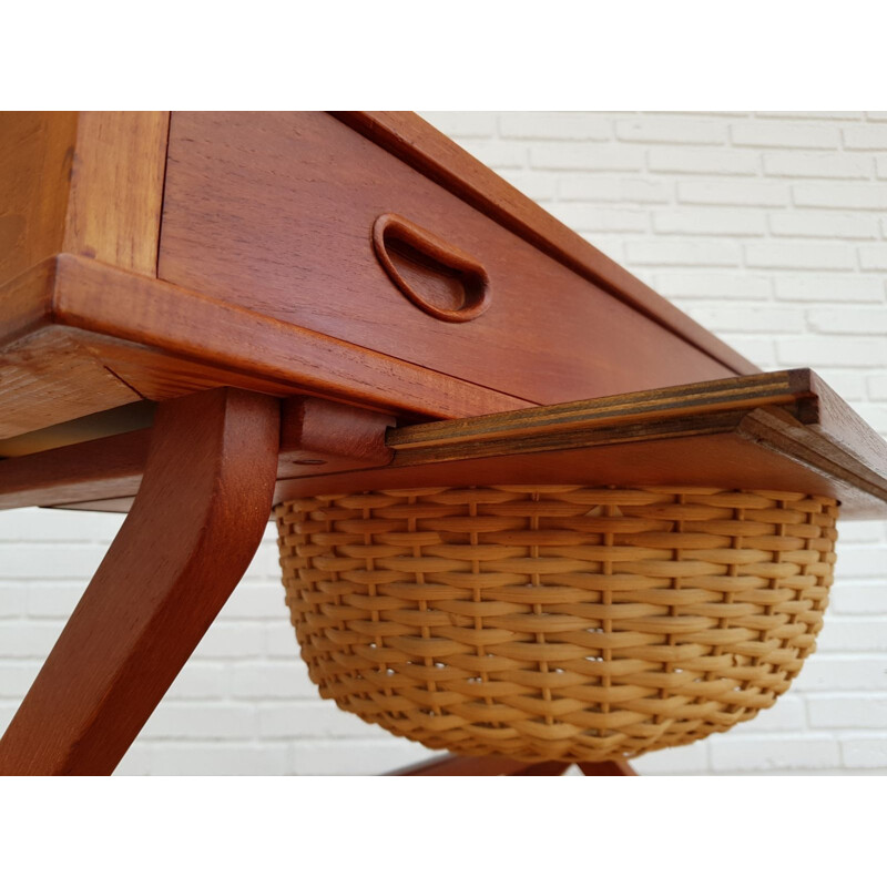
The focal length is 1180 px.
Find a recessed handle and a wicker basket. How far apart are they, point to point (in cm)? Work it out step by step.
Recessed handle: pixel (431, 269), depth ≈ 64.6 cm
Wicker basket: pixel (554, 610), depth ≈ 65.9 cm
Difference across the image ≈ 20.0 cm
Depth difference = 65.9 - 64.6 = 1.3 cm
Distance = √(difference across the image² + depth difference²) = √(20.0² + 1.3²) = 20.0 cm
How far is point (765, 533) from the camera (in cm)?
69.0
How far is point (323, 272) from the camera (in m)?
0.557
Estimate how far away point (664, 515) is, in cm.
65.6
